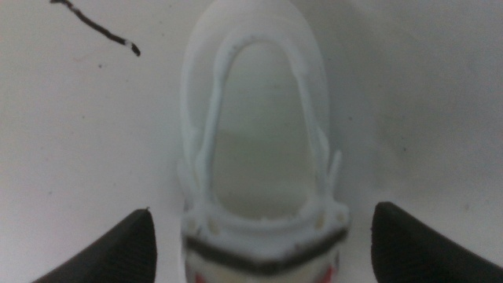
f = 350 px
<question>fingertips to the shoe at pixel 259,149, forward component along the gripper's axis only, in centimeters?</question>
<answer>Still 2.0 centimeters.</answer>
